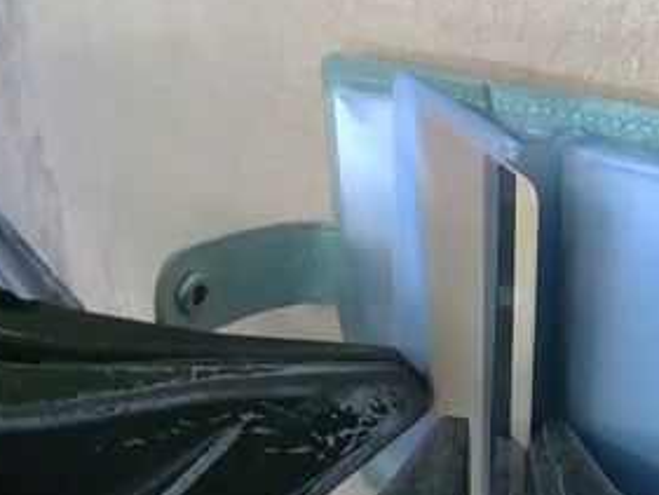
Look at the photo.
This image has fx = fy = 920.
Along the camera's viewing axis, pixel x=34, y=174 is 54.6 cm out.
Along the camera's viewing axis, pixel x=460, y=414 is 16.7 cm out.
Along the camera's viewing axis, pixel x=648, y=31 is 12.6 cm out.
Along the camera's viewing axis, pixel x=139, y=85 is 34.0 cm out.
Along the camera's viewing axis, pixel x=449, y=350 is 17.0 cm out.
Along the camera's viewing axis, pixel x=362, y=198 is 20.1 cm out.
Going straight from pixel x=648, y=31 to pixel x=449, y=350 covers 7.0 cm.
The Euclidean distance from pixel x=34, y=174 to pixel x=460, y=414 measures 42.6 cm.
